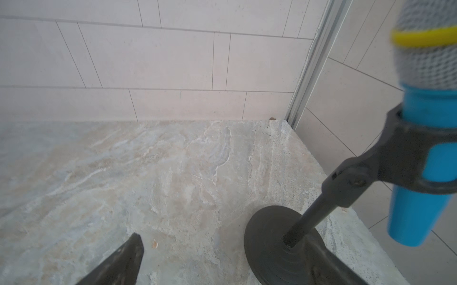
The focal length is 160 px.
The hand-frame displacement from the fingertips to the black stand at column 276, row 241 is 8 centimeters right, 12 centimeters down and 9 centimeters forward.
